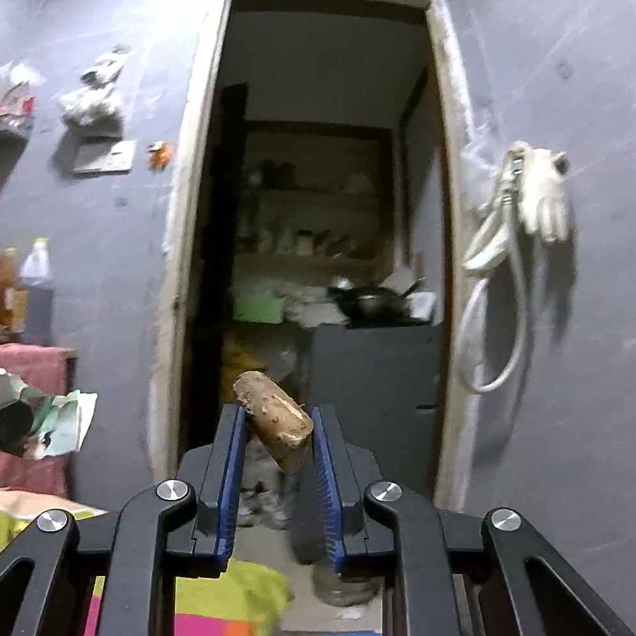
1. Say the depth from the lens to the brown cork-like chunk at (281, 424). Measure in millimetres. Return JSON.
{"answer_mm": 114}
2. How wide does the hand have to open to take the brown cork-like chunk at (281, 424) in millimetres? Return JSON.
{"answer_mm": 16}
